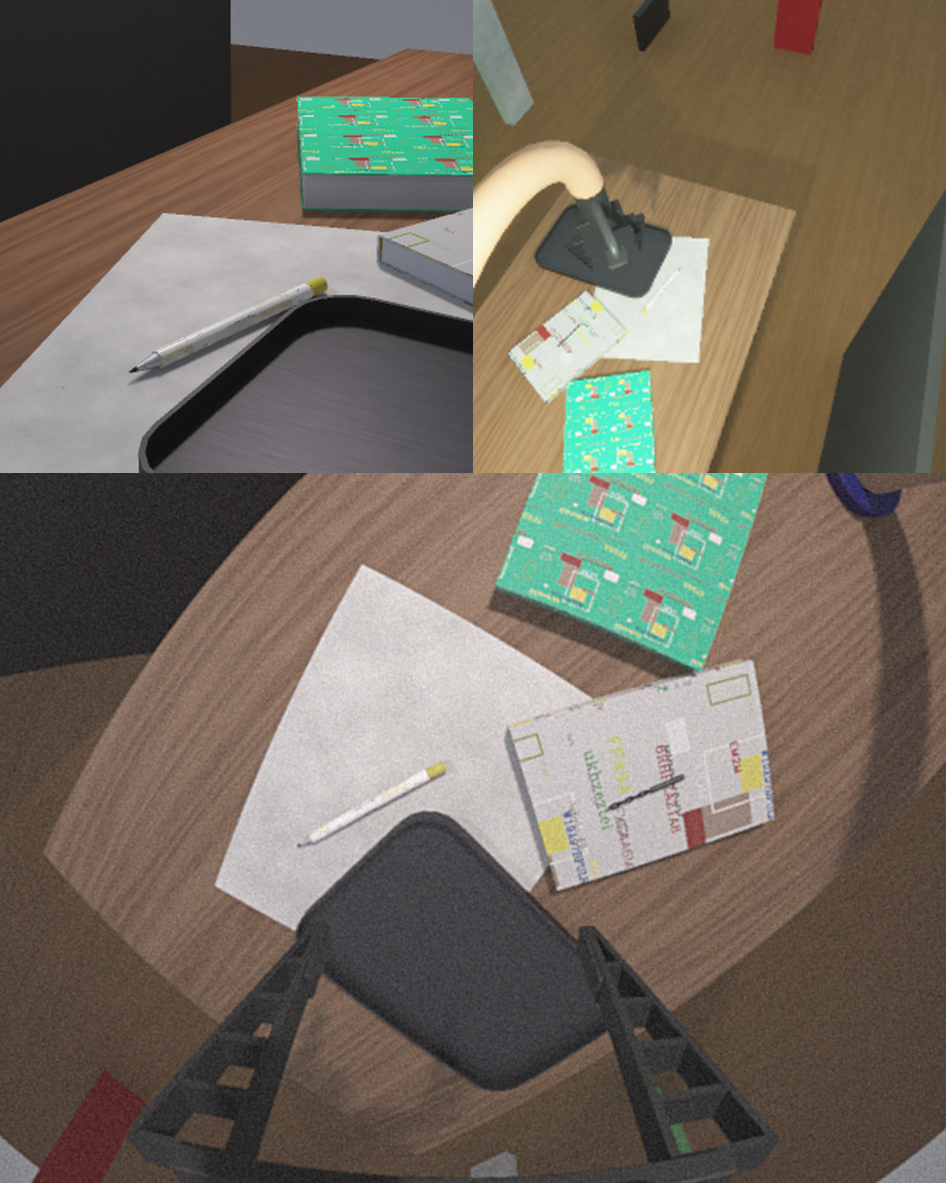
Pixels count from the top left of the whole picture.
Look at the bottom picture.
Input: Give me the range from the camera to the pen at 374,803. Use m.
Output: 0.388 m
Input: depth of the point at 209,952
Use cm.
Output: 45.3 cm
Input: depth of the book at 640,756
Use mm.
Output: 366 mm
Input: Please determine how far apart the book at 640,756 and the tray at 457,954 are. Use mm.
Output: 233 mm
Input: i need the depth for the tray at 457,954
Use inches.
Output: 17.6 in
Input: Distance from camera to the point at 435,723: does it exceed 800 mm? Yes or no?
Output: no
